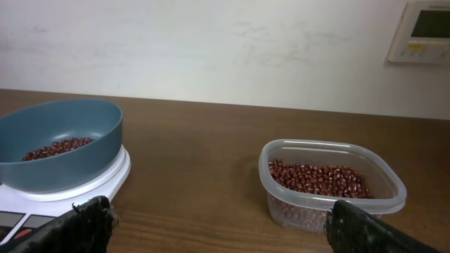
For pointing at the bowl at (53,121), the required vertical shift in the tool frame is down.
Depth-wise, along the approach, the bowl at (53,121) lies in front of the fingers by 26 cm.
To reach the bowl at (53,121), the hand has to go left.
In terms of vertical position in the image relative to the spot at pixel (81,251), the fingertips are further up.
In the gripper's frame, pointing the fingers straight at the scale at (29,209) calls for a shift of 24 cm left and 14 cm down.
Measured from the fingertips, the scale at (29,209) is 30 cm away.
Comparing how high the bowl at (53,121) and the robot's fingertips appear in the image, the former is higher.
